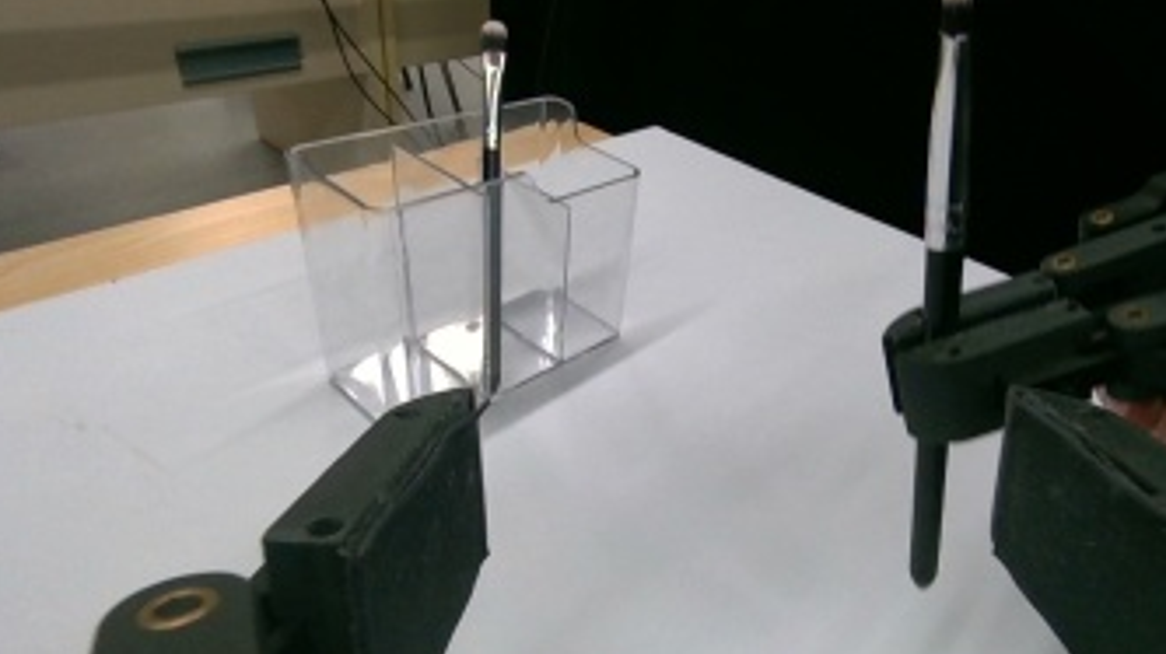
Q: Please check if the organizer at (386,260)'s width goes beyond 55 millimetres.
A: Yes.
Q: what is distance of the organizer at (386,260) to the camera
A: Approx. 25.3 centimetres.
